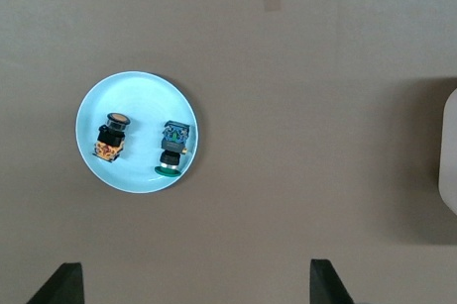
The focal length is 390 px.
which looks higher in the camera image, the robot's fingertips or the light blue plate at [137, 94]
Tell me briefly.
In the camera image, the light blue plate at [137, 94] appears higher than the robot's fingertips.
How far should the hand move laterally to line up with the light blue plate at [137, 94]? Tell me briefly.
Something like 11.9 cm left.
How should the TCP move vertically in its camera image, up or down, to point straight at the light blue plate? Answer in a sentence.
It's up.
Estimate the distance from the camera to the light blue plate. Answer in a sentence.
The camera is 57.8 cm from the light blue plate.
